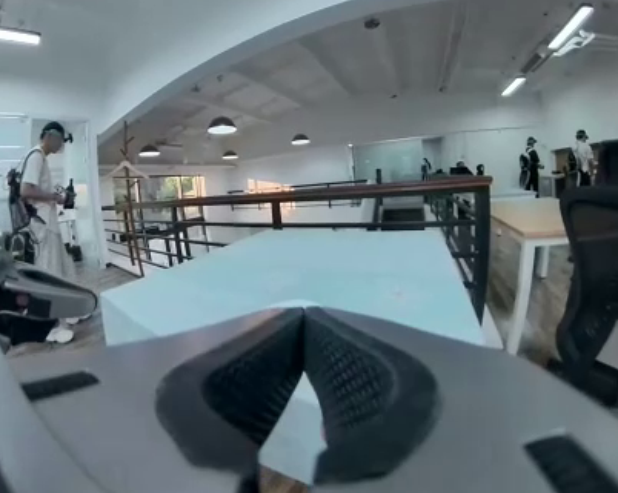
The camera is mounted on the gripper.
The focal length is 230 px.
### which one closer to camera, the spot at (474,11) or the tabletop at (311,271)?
The tabletop at (311,271)

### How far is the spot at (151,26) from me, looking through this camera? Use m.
1.65 meters

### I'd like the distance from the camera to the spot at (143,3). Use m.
1.56 meters

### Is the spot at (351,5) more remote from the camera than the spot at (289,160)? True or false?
False

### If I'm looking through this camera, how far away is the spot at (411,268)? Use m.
0.70 meters

